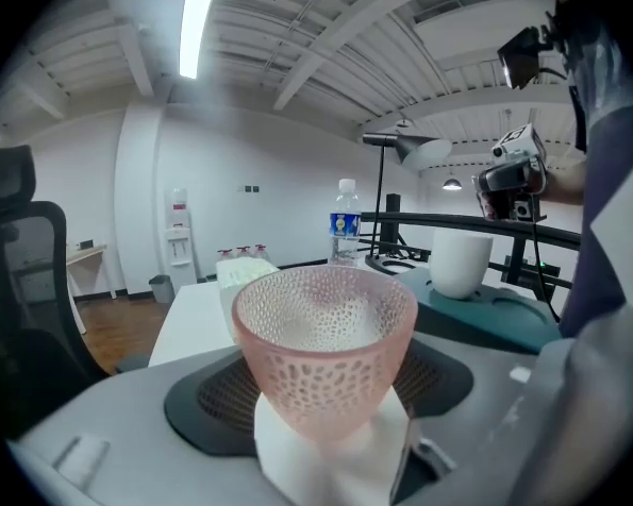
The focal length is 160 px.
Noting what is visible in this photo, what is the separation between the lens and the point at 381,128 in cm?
239.9

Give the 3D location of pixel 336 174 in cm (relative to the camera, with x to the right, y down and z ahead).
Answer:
(38.2, -150.9, 291.8)

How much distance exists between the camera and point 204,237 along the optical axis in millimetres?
2029

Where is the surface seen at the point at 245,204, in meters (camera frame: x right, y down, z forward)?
(-1.061, -0.724, 2.251)

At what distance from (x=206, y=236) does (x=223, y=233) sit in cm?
24.6

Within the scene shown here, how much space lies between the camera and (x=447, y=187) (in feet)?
10.47

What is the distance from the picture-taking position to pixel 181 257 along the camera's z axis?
1596mm

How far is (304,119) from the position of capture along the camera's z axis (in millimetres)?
2395

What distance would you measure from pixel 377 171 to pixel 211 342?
4112 millimetres

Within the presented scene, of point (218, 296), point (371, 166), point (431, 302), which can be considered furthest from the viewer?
point (371, 166)

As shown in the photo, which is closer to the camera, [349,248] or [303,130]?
[349,248]

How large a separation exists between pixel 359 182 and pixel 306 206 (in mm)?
1354

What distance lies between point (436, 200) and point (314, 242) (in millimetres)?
3880

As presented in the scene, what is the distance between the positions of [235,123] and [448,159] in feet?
15.83

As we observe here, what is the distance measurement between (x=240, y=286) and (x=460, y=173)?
214.36 inches

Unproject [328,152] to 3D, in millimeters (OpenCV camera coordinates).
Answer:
(210, -1890, 2746)

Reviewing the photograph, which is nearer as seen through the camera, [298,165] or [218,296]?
[218,296]

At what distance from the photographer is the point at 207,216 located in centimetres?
201.2

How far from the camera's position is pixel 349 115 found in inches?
98.21

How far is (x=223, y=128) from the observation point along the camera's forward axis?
185.1 centimetres

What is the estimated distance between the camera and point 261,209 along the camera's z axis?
238.3cm

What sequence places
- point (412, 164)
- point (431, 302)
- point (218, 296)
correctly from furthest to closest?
point (412, 164) → point (218, 296) → point (431, 302)

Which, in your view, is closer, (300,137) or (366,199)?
(300,137)
